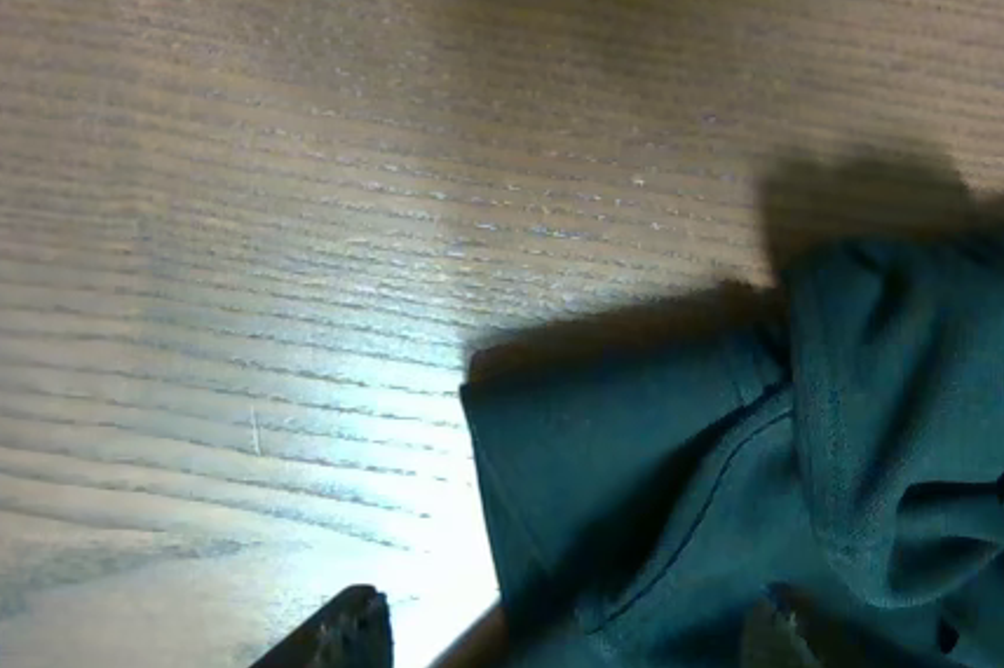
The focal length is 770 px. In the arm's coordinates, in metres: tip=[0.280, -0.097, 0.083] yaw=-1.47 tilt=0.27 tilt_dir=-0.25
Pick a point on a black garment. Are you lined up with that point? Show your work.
Black garment: at (995, 455)
Going straight down, the gripper lands at: (535, 426)
Error right in the image: about 0.099 m
Error up in the image: about -0.002 m
Image right, in the arm's axes = (cos(yaw), sin(yaw)) = (cos(-1.47), sin(-1.47)) = (0.101, -0.995)
Image up, in the arm's axes = (-sin(yaw), cos(yaw)) = (0.995, 0.101)
Move = error right * image right + error up * image up = 0.099 * (0.101, -0.995) + (-0.002) * (0.995, 0.101) = (0.008, -0.099) m
Target = tip + move = (0.280, -0.097) + (0.008, -0.099) = (0.288, -0.196) m
Distance to move = sqrt(0.008^2 + (-0.099)^2) = 0.099 m
Lined up (within 0.02 m)? 0.099 >= 0.02, so no
